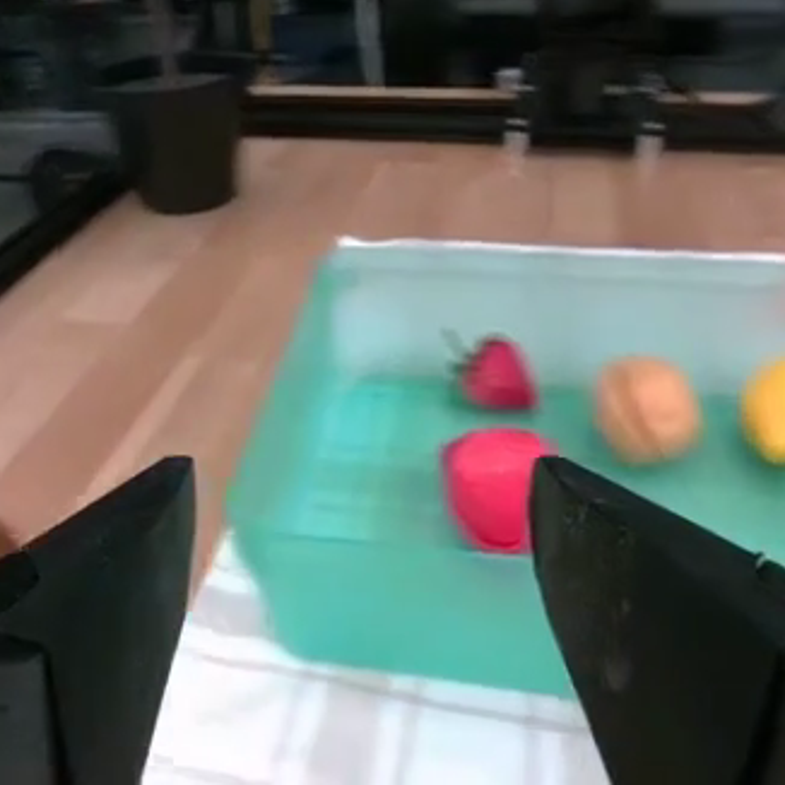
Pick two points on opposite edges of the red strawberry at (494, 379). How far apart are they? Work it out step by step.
Real size ≈ 3.3 cm
Opposite edges: (485, 341), (502, 411)
Size in pixels = √((502 − 485)² + (411 − 341)²) = 72 px
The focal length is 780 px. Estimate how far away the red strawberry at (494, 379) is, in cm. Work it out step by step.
Depth = focal length × real size ÷ size in pixels = 780 × 3.3 ÷ 72 = 35.8 cm
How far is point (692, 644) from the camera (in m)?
0.068
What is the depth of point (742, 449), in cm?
33.5
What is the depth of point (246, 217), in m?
0.587
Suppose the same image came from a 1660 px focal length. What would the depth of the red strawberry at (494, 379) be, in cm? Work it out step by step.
Depth = focal length × real size ÷ size in pixels = 1660 × 3.3 ÷ 72 = 76.1 cm
